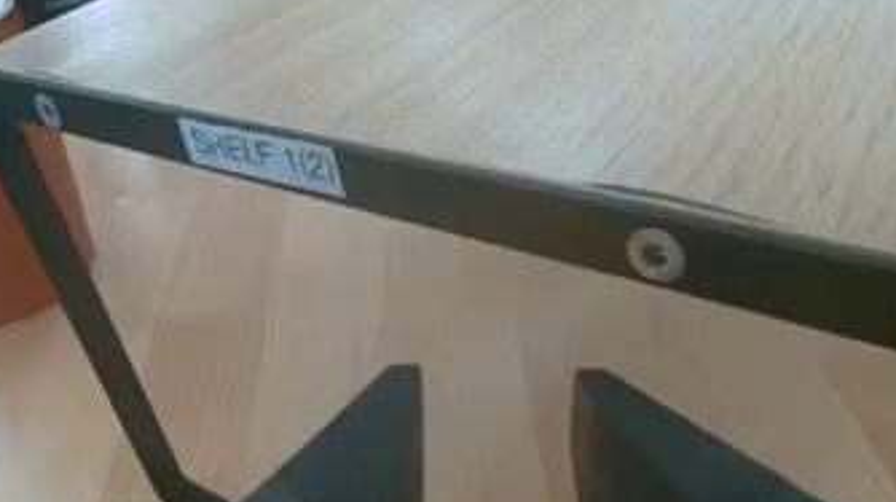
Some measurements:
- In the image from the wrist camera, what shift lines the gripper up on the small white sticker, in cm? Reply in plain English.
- 3.5 cm to the left and 2.5 cm up in the gripper's frame.
